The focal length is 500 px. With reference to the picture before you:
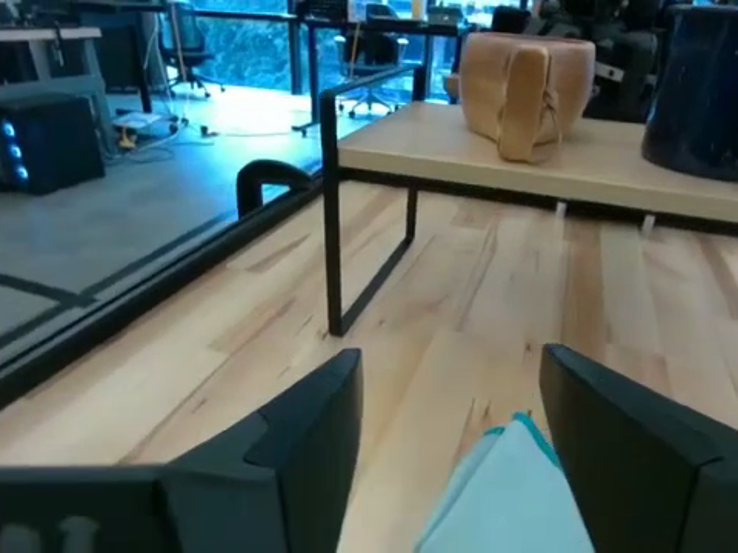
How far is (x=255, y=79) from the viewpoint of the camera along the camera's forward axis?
4735 millimetres

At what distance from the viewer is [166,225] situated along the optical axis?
2544 mm

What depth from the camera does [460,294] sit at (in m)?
0.453

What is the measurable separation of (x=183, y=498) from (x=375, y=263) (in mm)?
464

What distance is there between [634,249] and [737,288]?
10.9 cm

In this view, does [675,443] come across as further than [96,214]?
No

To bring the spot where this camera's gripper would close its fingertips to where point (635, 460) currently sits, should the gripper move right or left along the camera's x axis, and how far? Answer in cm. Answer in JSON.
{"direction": "right", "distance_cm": 2.0}

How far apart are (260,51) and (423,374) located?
191.01 inches

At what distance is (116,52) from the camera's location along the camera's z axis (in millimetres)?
3614

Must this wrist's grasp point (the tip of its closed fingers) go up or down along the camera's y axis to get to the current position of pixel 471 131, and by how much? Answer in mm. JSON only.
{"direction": "up", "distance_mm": 128}

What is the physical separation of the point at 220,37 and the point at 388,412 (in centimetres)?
507.2

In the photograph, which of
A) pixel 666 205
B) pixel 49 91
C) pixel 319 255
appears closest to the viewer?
pixel 666 205

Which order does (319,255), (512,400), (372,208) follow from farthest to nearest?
(372,208)
(319,255)
(512,400)

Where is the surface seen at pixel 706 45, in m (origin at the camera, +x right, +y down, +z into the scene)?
(0.183, -0.126, 0.257)

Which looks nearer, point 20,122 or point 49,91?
point 20,122

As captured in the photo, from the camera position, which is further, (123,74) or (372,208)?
(123,74)

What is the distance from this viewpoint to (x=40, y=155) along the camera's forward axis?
2813 mm

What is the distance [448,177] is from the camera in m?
0.302

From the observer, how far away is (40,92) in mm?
2892

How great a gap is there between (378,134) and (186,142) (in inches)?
151.18

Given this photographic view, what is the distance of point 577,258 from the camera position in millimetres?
519

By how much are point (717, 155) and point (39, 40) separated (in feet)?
11.575

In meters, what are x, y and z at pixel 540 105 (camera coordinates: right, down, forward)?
(0.099, -0.099, 0.280)

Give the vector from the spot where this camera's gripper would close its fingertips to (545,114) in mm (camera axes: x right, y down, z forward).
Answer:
(88, -117, 184)

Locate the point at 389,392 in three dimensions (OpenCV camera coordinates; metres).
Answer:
(0.014, 0.078, 0.335)

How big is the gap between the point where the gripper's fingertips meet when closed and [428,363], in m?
0.259

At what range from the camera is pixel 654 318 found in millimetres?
418
